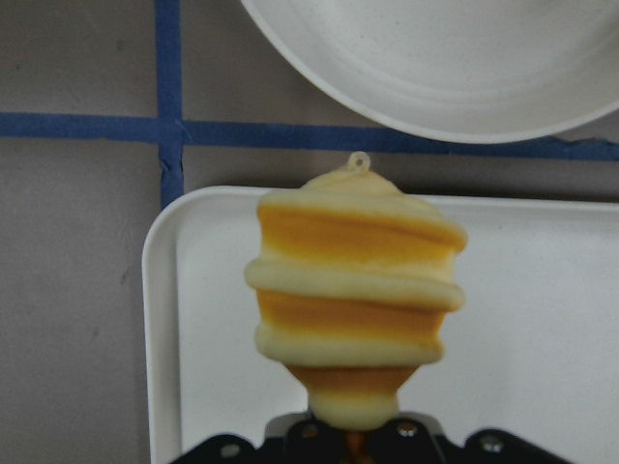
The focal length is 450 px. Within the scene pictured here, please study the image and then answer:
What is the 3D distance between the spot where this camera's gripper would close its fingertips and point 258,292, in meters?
0.062

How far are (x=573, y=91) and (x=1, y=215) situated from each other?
0.238m

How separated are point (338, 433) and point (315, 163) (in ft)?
0.361

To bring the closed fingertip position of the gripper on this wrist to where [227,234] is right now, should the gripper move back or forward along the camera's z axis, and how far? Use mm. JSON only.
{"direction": "forward", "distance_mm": 34}

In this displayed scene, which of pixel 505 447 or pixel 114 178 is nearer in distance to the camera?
pixel 505 447

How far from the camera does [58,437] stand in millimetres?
221

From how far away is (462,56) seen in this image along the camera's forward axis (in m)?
0.175

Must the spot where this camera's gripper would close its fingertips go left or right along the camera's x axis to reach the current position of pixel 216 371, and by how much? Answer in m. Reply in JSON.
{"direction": "left", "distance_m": 0.056}

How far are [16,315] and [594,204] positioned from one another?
0.256 metres

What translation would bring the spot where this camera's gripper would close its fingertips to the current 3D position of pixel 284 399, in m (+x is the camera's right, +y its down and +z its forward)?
(-0.024, 0.021, 0.051)

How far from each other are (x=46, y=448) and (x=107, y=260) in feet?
0.348

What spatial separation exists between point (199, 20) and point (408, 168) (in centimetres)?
10.3

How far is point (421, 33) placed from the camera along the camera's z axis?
17.4 centimetres

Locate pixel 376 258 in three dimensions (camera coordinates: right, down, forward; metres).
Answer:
(0.016, 0.007, 0.111)

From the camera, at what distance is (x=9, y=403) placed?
0.217 meters

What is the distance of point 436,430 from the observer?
118 mm

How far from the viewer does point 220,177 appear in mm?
191

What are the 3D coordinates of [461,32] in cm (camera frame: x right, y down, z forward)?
(5.8, -7.7, 17.3)

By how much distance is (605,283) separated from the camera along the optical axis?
7.81 inches

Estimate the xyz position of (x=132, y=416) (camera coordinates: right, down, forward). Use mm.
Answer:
(-87, 89, 218)

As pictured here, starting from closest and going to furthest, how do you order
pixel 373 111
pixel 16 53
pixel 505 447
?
pixel 505 447, pixel 373 111, pixel 16 53

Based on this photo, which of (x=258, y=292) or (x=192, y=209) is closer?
(x=258, y=292)

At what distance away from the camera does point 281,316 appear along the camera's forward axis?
116 millimetres

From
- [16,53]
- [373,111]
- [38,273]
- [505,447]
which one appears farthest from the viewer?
[38,273]

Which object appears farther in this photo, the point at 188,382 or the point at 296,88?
the point at 188,382

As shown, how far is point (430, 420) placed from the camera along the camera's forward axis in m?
0.122

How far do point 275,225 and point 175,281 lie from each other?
9.7 centimetres
